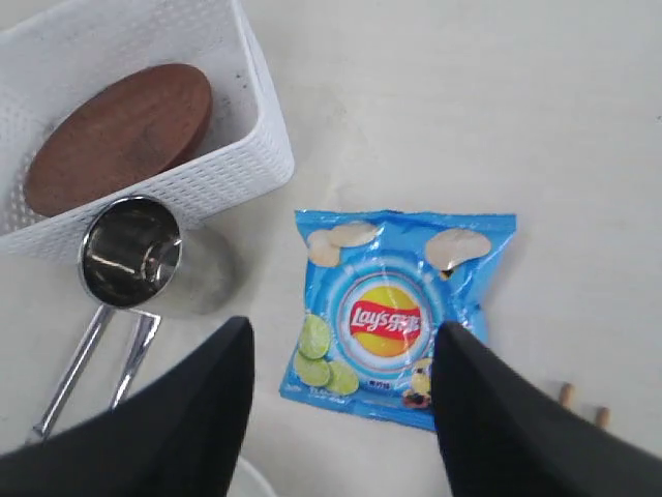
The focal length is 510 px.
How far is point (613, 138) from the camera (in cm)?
32.2
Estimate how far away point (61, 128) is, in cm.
38.5
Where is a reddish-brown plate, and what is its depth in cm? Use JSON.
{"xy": [143, 126], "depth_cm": 37.0}
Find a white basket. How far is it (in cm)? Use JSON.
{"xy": [65, 54], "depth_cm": 38.2}
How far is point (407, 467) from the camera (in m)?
0.304
